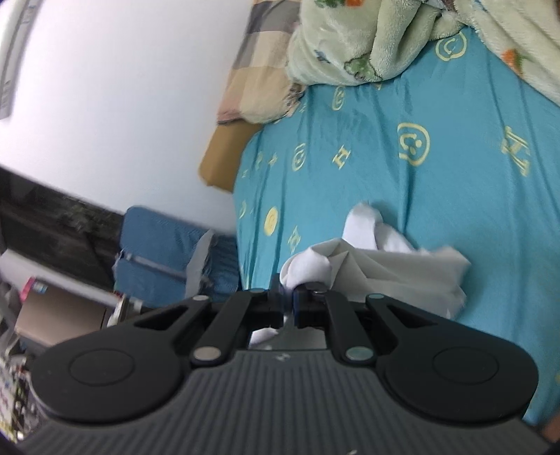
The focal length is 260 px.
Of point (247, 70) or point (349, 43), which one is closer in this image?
point (349, 43)

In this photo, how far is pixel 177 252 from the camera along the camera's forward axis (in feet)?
5.006

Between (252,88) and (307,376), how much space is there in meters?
1.033

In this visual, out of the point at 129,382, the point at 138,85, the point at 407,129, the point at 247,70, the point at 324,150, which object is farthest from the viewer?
the point at 138,85

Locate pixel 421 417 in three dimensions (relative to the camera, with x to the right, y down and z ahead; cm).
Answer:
(2.6, 3.9, 3.4)

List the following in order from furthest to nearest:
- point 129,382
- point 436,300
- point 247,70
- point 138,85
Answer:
point 138,85
point 247,70
point 436,300
point 129,382

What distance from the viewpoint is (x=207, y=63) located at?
1.067m

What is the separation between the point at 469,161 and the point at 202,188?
53.12 inches

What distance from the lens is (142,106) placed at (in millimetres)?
1101

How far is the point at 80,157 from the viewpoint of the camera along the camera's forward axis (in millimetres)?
1138

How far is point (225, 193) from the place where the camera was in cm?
145.5

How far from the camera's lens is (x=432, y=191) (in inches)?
11.98

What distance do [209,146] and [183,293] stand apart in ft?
3.363

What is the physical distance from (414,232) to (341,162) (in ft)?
0.802

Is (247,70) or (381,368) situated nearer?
(381,368)

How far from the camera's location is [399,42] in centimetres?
34.3

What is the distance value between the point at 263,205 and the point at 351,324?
0.730 metres

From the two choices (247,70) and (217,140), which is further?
(217,140)

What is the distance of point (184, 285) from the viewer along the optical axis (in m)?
1.634

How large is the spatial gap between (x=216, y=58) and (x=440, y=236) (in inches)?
48.31

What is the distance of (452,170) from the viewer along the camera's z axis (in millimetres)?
283

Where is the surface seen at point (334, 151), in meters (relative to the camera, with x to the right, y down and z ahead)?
(0.106, -0.137, 0.541)

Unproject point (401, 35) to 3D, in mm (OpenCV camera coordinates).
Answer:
(197, -304, 329)
